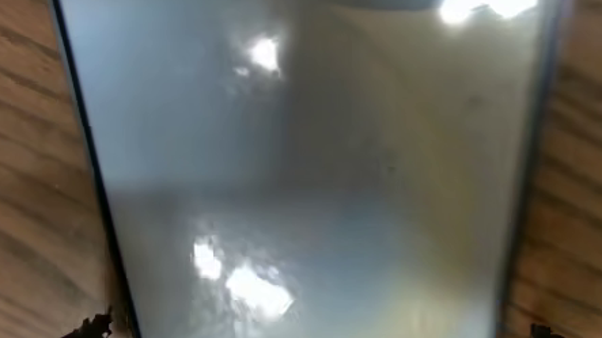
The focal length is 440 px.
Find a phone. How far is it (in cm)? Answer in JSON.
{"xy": [311, 86], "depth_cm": 7.7}
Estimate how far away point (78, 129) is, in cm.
8.2
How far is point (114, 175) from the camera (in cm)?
8.4
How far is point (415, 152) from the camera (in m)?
0.081
